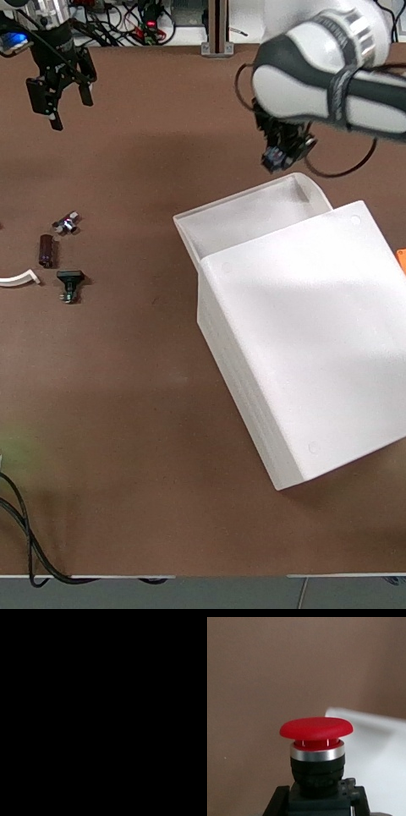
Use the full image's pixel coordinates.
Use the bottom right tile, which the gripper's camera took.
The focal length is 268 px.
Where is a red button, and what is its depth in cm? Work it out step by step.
Pixel: (316, 729)
Edge pixels: (279, 733), (349, 733)
Apparent size = 349 - 279 = 70 px
True size ≈ 3.7 cm
Distance = focal length × true size / apparent size = 268 × 3.7 / 70 = 14.2 cm
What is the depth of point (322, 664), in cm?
36.5
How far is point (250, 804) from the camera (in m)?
0.385
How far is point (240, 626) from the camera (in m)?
0.347
